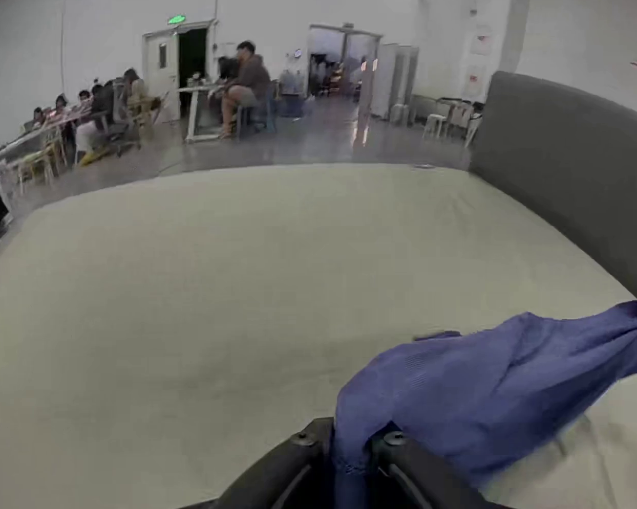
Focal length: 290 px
Which is the more faraway one, point 351,39 or point 535,143? -> That would be point 351,39.
How far back from the lens is point 292,70, in meters? -> I'd say 5.732 meters.
How far back from the lens is point 506,176, in meters? -> Depth: 1.006 meters.
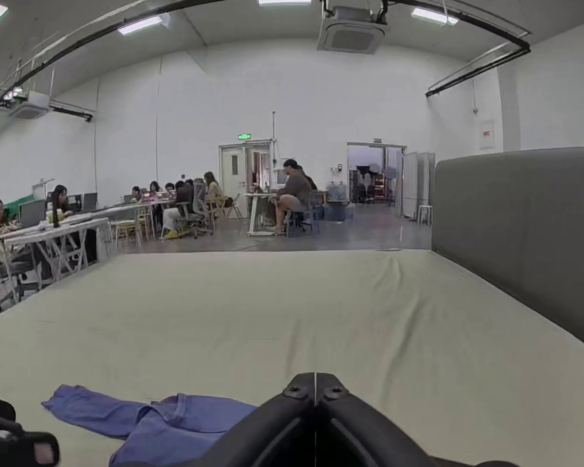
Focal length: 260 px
Which is the more faraway one, point 453,136 or point 216,369? -> That would be point 453,136.
How far back from the lens is point 272,120, in meters? -> I'd say 6.848 meters.
How far back from the lens is point 199,79, in meters? -> Depth: 6.563 meters.
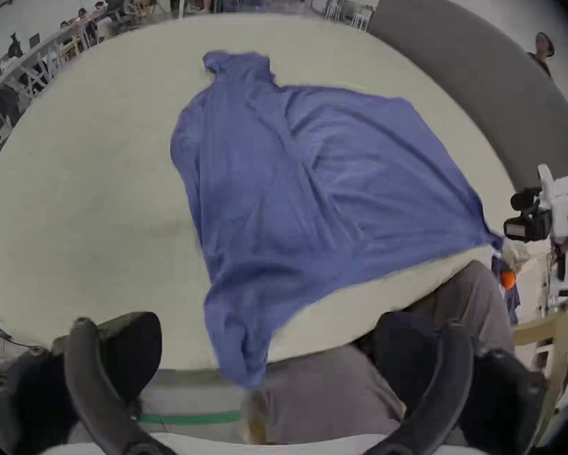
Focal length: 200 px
Which is the more faraway one, point 174,88 or point 194,60? -> That would be point 194,60.
How far back from the lens is point 331,201, in meters? -> I'd say 0.254 meters.
How far back from the lens is point 323,79, in meters? -> Depth: 0.383 meters.
